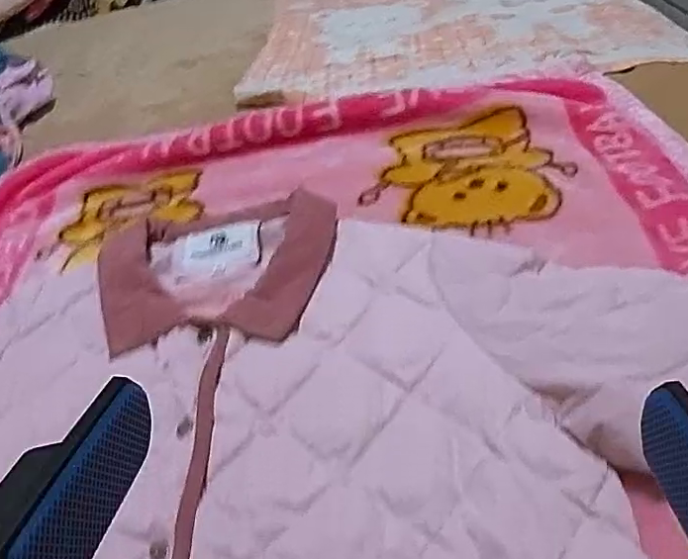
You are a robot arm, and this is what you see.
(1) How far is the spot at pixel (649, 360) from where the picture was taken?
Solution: About 35.7 centimetres.
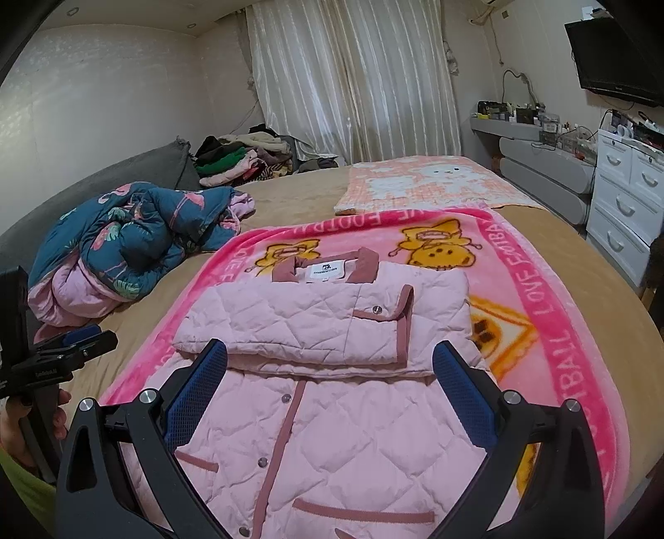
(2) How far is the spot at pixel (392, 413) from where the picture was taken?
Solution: About 26.3 centimetres.
